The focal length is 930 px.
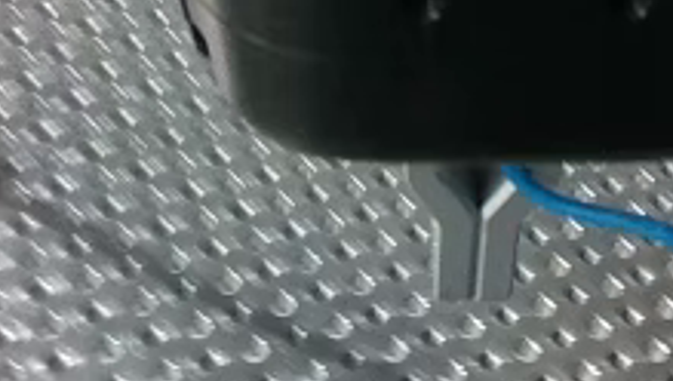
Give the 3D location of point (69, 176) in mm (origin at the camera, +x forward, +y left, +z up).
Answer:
(341, 95, 5)

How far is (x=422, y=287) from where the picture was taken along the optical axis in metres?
0.320

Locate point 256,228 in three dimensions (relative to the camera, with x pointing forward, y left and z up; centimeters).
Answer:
(33.1, 2.8, -1.4)

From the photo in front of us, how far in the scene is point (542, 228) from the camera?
344mm

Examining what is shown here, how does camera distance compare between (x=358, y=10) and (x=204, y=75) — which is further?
(x=204, y=75)

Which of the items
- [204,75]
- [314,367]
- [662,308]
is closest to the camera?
[314,367]

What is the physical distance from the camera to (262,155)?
14.06 inches

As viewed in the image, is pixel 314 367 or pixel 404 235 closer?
pixel 314 367

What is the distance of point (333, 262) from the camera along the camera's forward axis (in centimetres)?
32.4

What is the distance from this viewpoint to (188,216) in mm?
333

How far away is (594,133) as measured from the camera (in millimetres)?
92

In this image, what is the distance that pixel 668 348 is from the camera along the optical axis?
0.311 meters

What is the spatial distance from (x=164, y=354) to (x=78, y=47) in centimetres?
15.3

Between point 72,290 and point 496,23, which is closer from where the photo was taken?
point 496,23

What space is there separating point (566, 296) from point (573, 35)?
253 millimetres

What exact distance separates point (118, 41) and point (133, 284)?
126 mm

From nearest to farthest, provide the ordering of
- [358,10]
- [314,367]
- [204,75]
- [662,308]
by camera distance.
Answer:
[358,10]
[314,367]
[662,308]
[204,75]

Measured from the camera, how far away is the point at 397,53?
8.5 centimetres

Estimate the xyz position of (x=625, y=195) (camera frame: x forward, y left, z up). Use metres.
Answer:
(0.359, -0.113, -0.002)

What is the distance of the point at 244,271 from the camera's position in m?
0.318

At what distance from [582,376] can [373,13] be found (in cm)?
24.8

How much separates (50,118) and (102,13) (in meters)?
0.066

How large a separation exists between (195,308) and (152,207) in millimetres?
49
